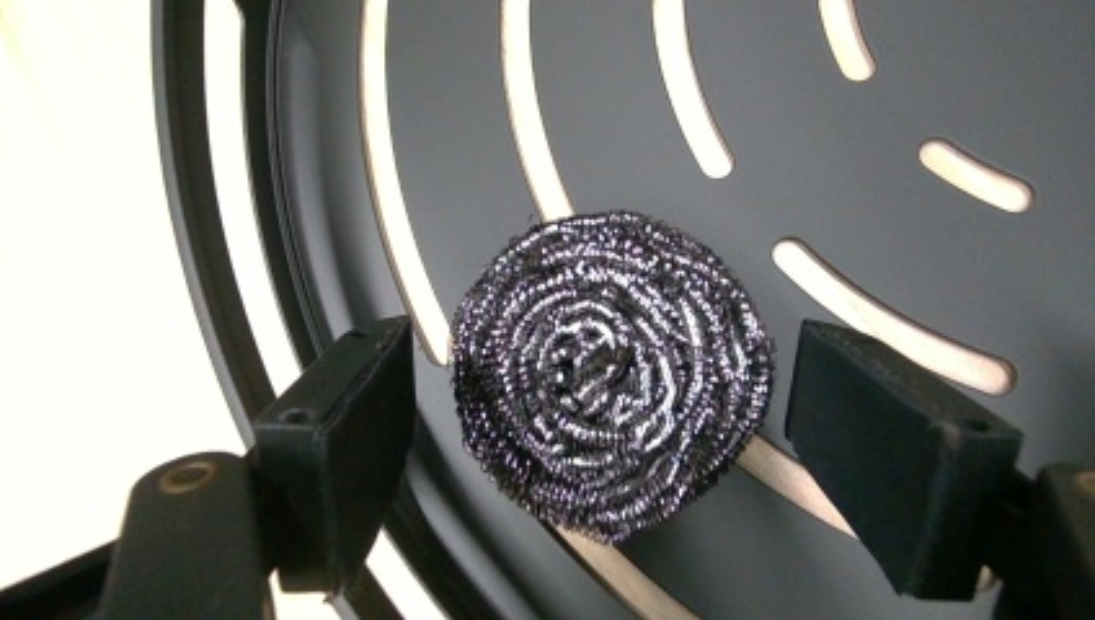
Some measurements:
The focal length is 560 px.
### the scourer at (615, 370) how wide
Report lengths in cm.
5.6 cm

